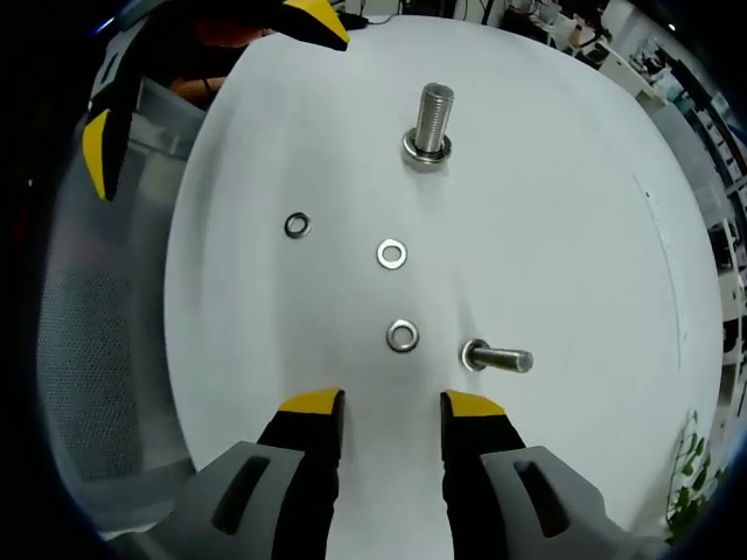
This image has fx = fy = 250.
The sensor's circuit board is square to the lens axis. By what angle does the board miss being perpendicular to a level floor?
76°.

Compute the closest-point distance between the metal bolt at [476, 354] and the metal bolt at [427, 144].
117 mm.

